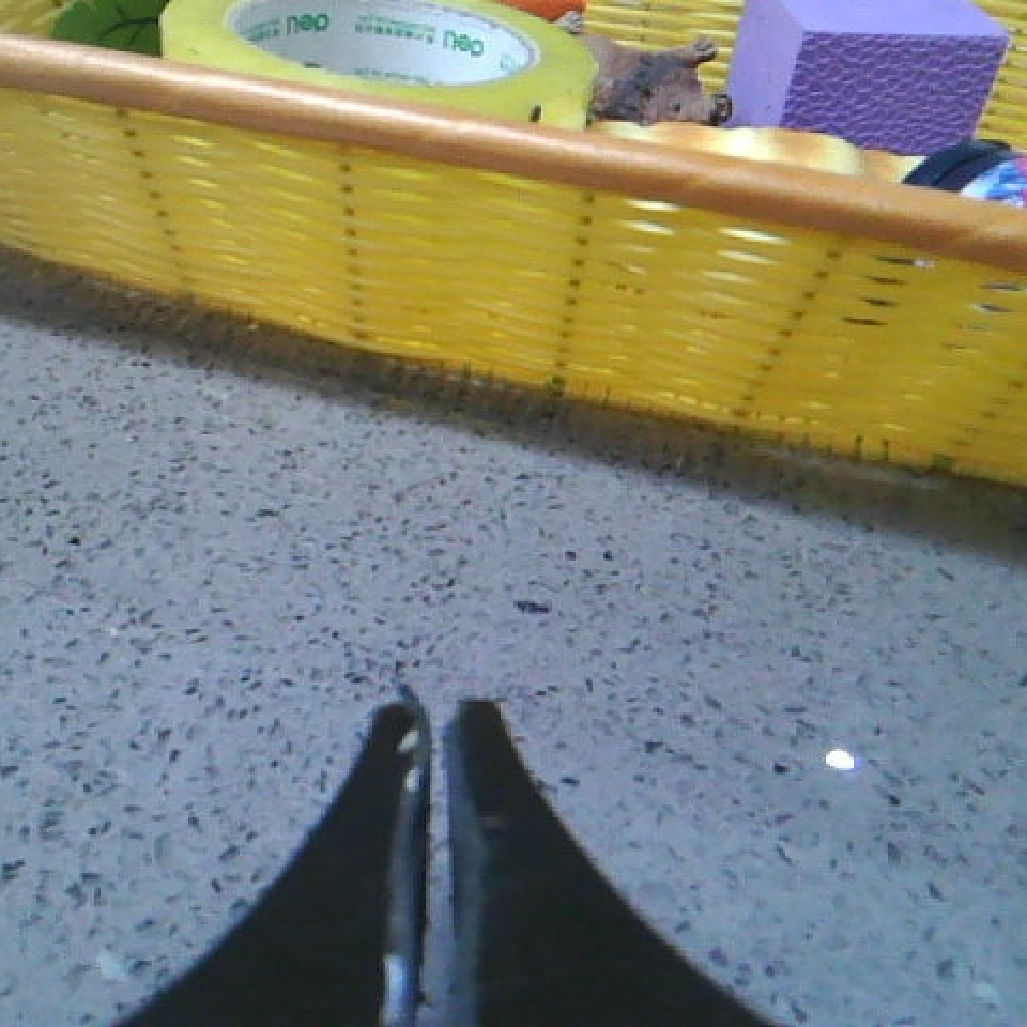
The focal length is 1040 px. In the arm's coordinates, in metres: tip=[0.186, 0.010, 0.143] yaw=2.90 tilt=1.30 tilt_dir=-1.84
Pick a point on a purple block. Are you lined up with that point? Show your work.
Purple block: pixel (867, 65)
Going straight down, the gripper lands at: (419, 944)
Gap right in the image ≈ 0.126 m
Gap up in the image ≈ 0.238 m
Image right, in the arm's axes = (cos(yaw), sin(yaw)) = (cos(2.90), sin(2.90)) = (-0.971, 0.239)
Image up, in the arm's axes = (-sin(yaw), cos(yaw)) = (-0.239, -0.971)
Move = gap right × image right + gap up × image up = 0.126 × (-0.971, 0.239) + 0.238 × (-0.239, -0.971) = (-0.179, -0.201) m
Goal = tip + move = (0.186, 0.010) + (-0.179, -0.201) = (0.007, -0.191) m
Distance to move = √((-0.179)² + (-0.201)²) = 0.269 m
Lined up (within 0.02 m)? 0.269 ≥ 0.02, so no
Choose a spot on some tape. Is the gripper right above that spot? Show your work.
Tape: pixel (386, 46)
Going straight down, the gripper lands at: (419, 944)
Gap right in the image ≈ -0.012 m
Gap up in the image ≈ 0.253 m
Image right, in the arm's axes = (cos(yaw), sin(yaw)) = (cos(2.90), sin(2.90)) = (-0.971, 0.239)
Image up, in the arm's axes = (-sin(yaw), cos(yaw)) = (-0.239, -0.971)
Move = gap right × image right + gap up × image up = -0.012 × (-0.971, 0.239) + 0.253 × (-0.239, -0.971) = (-0.049, -0.249) m
Goal = tip + move = (0.186, 0.010) + (-0.049, -0.249) = (0.137, -0.239) m
Distance to move = √((-0.049)² + (-0.249)²) = 0.254 m
Lined up (within 0.02 m)? 0.254 ≥ 0.02, so no
